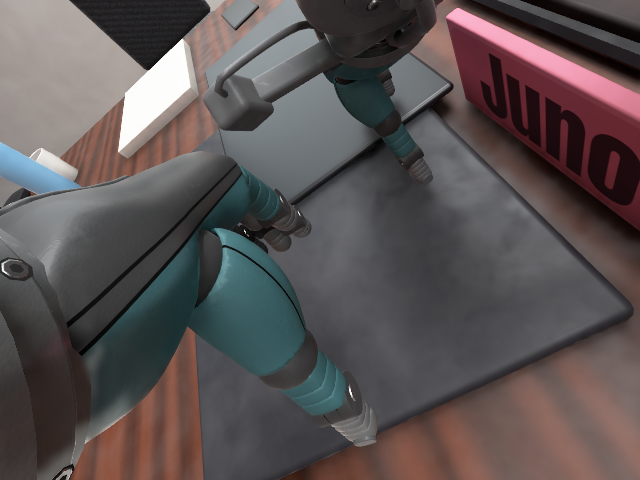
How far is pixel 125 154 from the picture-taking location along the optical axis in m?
0.747

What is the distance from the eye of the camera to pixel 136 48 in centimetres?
171.2

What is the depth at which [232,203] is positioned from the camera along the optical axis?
11.2cm

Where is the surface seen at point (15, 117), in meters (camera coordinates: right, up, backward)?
(-2.478, 0.997, -2.752)

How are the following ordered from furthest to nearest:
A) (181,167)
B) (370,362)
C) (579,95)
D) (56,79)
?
1. (56,79)
2. (370,362)
3. (579,95)
4. (181,167)

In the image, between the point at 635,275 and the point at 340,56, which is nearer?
the point at 340,56

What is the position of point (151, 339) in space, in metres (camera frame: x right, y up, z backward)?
(-0.032, -0.019, -0.064)

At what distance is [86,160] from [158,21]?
1.147 m

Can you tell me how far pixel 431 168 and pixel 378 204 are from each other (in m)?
0.057

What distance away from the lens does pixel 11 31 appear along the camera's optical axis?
2.379 meters

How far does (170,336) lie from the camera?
7.0 centimetres

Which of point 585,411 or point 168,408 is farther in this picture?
point 168,408

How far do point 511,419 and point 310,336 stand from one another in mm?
172

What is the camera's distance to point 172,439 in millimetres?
339

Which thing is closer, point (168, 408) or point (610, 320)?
point (610, 320)

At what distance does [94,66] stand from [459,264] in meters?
3.370

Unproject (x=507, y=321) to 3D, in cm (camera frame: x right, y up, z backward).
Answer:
(12.3, -5.3, -22.1)

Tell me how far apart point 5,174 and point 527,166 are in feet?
3.109

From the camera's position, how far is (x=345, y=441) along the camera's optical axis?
0.241 meters

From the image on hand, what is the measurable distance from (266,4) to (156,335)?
0.874m

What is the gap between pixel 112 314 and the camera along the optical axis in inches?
2.21

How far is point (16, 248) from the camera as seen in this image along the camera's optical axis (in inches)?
2.08

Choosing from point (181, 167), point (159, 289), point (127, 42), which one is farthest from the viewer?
point (127, 42)
